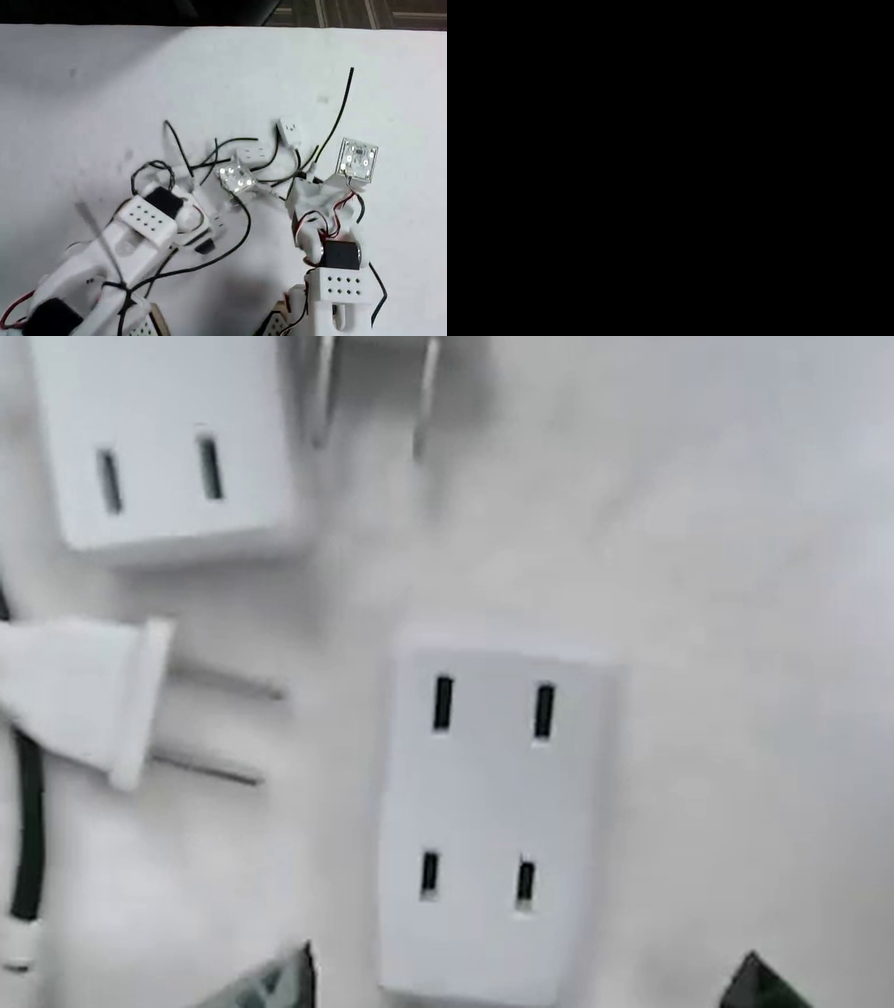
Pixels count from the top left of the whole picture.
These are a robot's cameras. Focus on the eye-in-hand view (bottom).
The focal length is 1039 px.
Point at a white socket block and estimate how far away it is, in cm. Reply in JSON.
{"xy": [485, 818], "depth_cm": 13.4}
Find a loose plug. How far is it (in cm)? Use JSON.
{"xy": [67, 685], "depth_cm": 12.9}
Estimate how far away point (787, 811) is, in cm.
13.8
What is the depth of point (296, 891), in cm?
14.4
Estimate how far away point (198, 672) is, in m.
0.13
